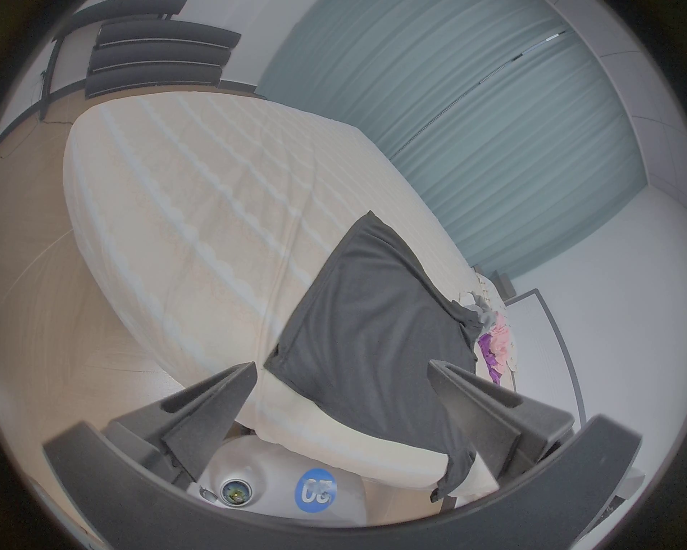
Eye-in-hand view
**Question:** Estimate the camera's range to the spot at x=223, y=303.
a: 0.16 metres
b: 0.25 metres
**Answer:** a

**Question:** Please tell me whether the spot at x=347, y=153 or the spot at x=272, y=386 is farther from the camera.
a: the spot at x=347, y=153
b: the spot at x=272, y=386
**Answer:** a

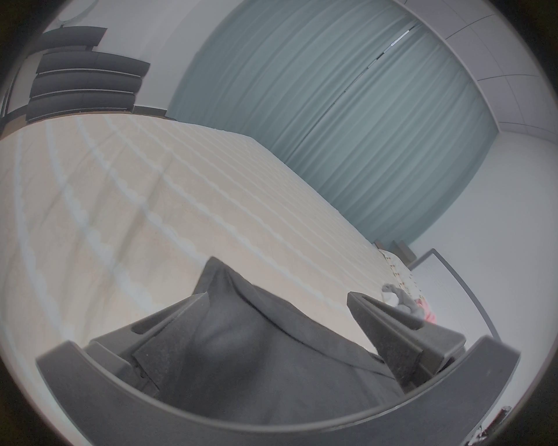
**Question:** Estimate the camera's range to the spot at x=137, y=231.
a: 0.13 metres
b: 0.07 metres
**Answer:** a

**Question:** Please tell me whether the spot at x=268, y=135 or the spot at x=241, y=237 is farther from the camera.
a: the spot at x=241, y=237
b: the spot at x=268, y=135
**Answer:** b

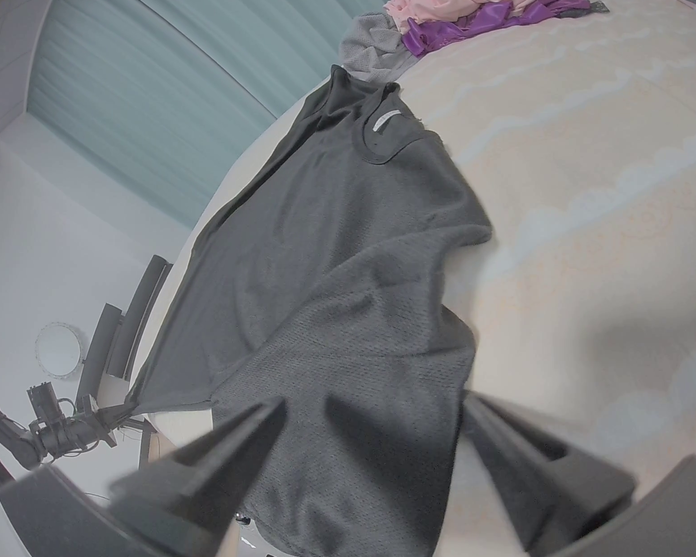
**Question:** Estimate the camera's range to the spot at x=468, y=95.
a: 0.21 metres
b: 0.15 metres
**Answer:** b

**Question:** Please tell me whether the spot at x=518, y=161 or the spot at x=173, y=128 is farther from the camera.
a: the spot at x=173, y=128
b: the spot at x=518, y=161
**Answer:** a

